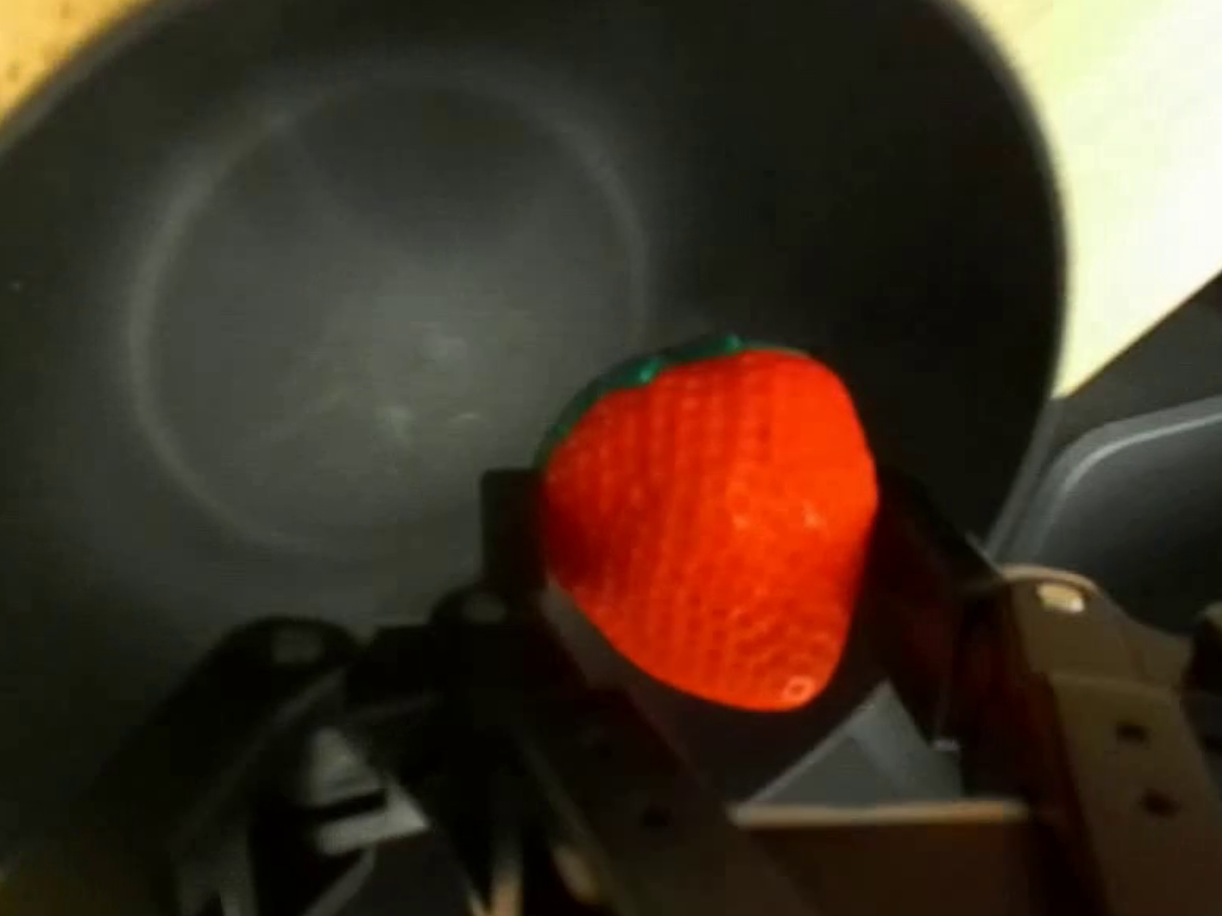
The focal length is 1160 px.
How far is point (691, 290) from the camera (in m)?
0.216
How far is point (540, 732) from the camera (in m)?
0.095
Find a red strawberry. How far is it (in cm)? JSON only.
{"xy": [708, 497], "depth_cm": 14.6}
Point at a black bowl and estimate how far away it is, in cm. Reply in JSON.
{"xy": [415, 174], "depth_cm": 18.6}
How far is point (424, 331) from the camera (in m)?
0.204
